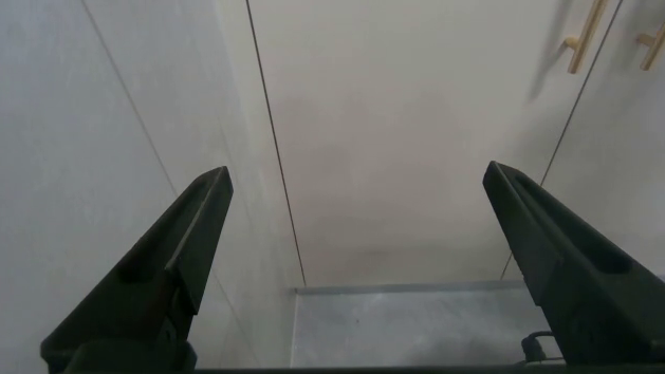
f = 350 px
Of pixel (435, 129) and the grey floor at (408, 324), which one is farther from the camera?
the grey floor at (408, 324)

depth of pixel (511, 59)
40.3 cm

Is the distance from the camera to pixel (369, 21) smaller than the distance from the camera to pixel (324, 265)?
yes

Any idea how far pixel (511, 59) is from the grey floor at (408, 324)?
56.6 cm

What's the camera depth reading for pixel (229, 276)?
37.9 cm

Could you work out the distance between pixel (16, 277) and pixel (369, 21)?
35.8 cm

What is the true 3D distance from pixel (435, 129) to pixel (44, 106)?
41.4 cm

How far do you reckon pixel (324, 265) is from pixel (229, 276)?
30.8 cm

